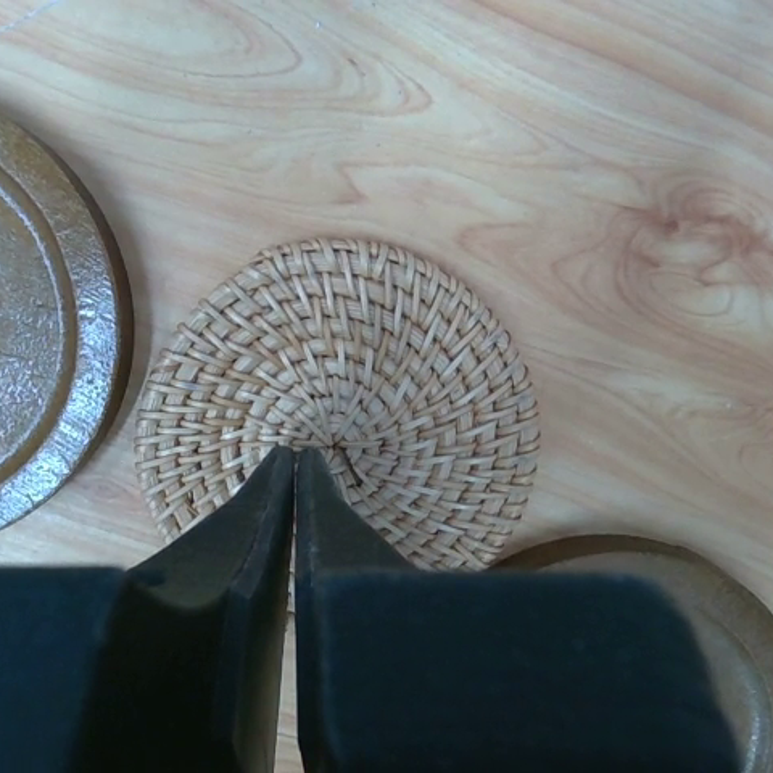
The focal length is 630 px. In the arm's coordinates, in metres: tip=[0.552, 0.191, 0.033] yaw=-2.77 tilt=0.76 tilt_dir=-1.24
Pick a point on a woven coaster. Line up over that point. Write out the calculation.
Woven coaster: at (343, 347)
Spot straight below the gripper: (295, 454)
Gap right in the image ~ 0.012 m
Gap up in the image ~ 0.028 m
Image right, in the arm's axes = (cos(yaw), sin(yaw)) = (cos(-2.77), sin(-2.77)) = (-0.932, -0.363)
Image up, in the arm's axes = (-sin(yaw), cos(yaw)) = (0.363, -0.932)
Move = gap right * image right + gap up * image up = 0.012 * (-0.932, -0.363) + 0.028 * (0.363, -0.932) = (-0.001, -0.030) m
New position = tip + move = (0.552, 0.191) + (-0.001, -0.030) = (0.551, 0.161) m
Distance to move = sqrt((-0.001)**2 + (-0.030)**2) = 0.030 m
Already lined up (within 0.02 m)? 0.030 >= 0.02, so no
